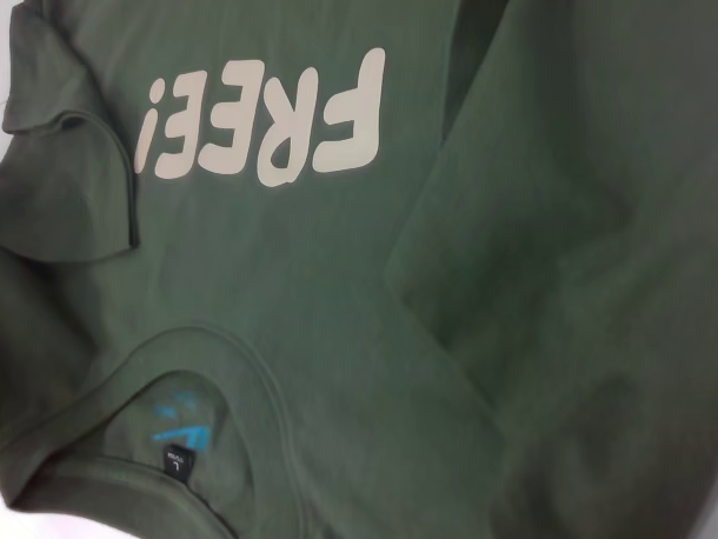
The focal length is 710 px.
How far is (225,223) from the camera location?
1.056 ft

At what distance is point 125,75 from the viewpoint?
1.319ft

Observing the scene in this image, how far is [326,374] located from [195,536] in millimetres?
95

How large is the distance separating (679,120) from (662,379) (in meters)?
0.068

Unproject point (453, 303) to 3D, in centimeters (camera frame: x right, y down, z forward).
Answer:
(2.9, 1.0, 21.9)

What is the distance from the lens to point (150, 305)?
1.151 feet

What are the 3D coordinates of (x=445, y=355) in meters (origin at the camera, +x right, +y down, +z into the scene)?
(0.028, 0.028, 0.230)

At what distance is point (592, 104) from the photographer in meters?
0.206

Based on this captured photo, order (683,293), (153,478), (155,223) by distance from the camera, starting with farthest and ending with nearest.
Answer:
(155,223) > (153,478) > (683,293)

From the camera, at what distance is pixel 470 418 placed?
22.0 centimetres

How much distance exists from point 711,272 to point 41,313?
0.347 m

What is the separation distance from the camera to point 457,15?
0.221 meters

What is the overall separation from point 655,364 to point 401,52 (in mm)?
145

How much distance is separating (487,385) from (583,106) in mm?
86

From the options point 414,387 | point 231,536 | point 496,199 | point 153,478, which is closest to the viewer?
point 496,199

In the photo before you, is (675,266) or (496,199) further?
(496,199)

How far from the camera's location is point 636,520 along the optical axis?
0.184 metres

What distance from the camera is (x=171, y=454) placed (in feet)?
1.044

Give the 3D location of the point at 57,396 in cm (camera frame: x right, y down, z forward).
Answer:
(-16.1, 6.8, 38.4)

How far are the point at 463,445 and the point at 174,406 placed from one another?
154 millimetres

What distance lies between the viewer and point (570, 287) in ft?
0.662

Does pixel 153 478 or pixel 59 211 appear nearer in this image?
pixel 153 478

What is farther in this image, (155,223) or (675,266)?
(155,223)
